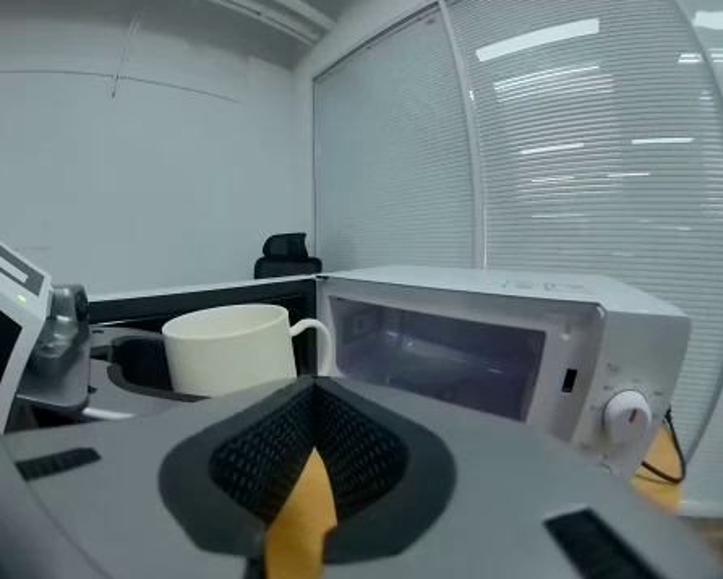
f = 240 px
(1) Locate a cream cup and estimate the distance from the camera (cm).
Solution: (227,349), 11.5 centimeters
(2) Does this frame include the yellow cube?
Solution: No
